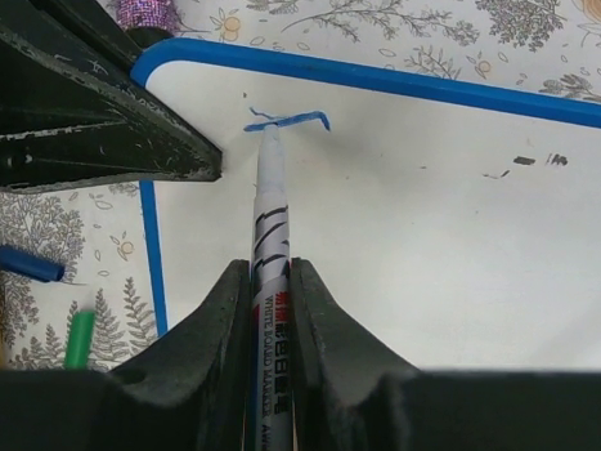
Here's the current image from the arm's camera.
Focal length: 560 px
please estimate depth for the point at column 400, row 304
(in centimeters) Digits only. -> 24.4
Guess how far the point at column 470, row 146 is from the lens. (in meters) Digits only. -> 0.180
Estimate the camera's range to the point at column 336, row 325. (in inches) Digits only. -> 3.9
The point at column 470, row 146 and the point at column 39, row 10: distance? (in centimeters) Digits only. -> 14.0
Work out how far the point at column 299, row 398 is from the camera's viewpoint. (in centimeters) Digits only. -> 9.7
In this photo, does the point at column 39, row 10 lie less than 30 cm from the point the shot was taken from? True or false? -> True
